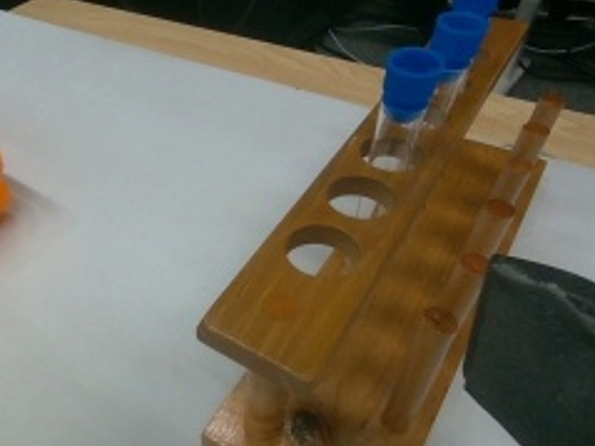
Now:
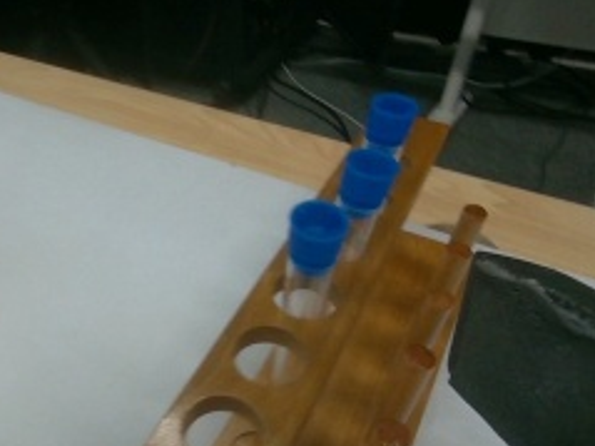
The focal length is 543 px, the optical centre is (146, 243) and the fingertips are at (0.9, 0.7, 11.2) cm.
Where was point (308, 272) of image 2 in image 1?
[399, 118]
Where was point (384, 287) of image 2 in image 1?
[451, 186]
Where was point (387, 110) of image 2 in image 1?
out of view
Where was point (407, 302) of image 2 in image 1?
[474, 199]
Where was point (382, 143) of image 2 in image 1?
[471, 10]
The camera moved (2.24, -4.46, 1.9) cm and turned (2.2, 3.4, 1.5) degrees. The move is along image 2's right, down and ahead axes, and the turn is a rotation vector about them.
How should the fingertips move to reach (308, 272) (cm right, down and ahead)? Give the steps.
In image 1: (399, 118)
Lens distortion: small
Corrected for the turn = (399, 118) rotated by (-2.2, -3.4, -1.5) degrees = (356, 137)
Shift in y = 137 − 272 = -135 px
Pixels from centre = 137 − 243 = -106 px
Depth = (focal length × move down − pixels from centre × move ahead) ÷ shift = (543 × (-4.46) − (-106) × 1.9) ÷ (-135) = (-2421.78 − (-201.4)) ÷ (-135) = -2220.38 ÷ (-135) = 16.4 cm
Right of the camera = (x − centre x) × depth ÷ focal length = (308 − 146) × 16.4 ÷ 543 = 4.9 cm
Down from the camera = (y − centre y) × depth ÷ focal length = (272 − 243) × 16.4 ÷ 543 = 0.9 cm
Offset = (right, down, depth) − fingertips = (4.9, 0.9, 16.4) − (0.9, 0.7, 11.2) = (4.0, 0.2, 5.2) cm
Between the fingers? no
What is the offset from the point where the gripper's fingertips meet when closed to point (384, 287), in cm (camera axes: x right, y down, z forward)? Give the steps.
In image 1: (451, 186)
Lens distortion: small
Corrected for the turn = (451, 186) rotated by (-2.2, -3.4, -1.5) degrees = (408, 201)
Shift in y = 201 − 287 = -86 px
Pixels from centre = 201 − 243 = -42 px
Depth = (focal length × move down − pixels from centre × move ahead) ÷ shift = (543 × (-4.46) − (-42) × 1.9) ÷ (-86) = (-2421.78 − (-79.8)) ÷ (-86) = -2341.98 ÷ (-86) = 27.2 cm
Right of the camera = (x − centre x) × depth ÷ focal length = (384 − 146) × 27.2 ÷ 543 = 11.9 cm
Down from the camera = (y − centre y) × depth ÷ focal length = (287 − 243) × 27.2 ÷ 543 = 2.2 cm
Offset = (right, down, depth) − fingertips = (11.9, 2.2, 27.2) − (0.9, 0.7, 11.2) = (11.0, 1.5, 16.0) cm
Between the fingers? no
